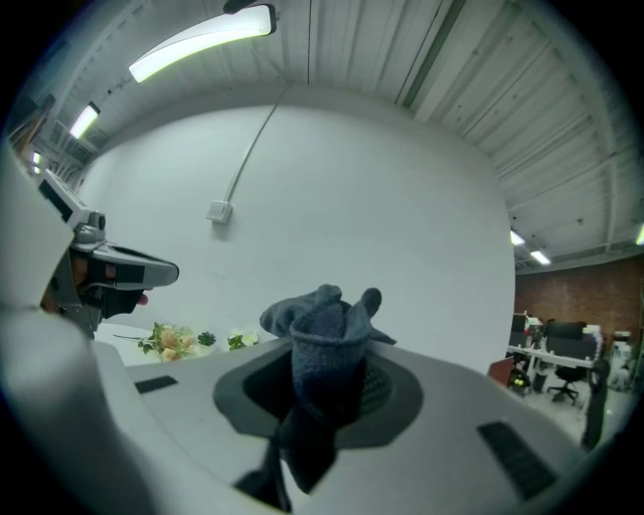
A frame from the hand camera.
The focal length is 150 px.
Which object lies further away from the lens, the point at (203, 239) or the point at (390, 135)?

point at (390, 135)

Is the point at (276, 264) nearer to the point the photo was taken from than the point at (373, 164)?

yes

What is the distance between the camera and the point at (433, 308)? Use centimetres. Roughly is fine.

60

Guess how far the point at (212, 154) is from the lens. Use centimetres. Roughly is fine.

63

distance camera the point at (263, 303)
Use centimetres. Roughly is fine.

56

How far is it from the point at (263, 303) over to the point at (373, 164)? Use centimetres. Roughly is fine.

83

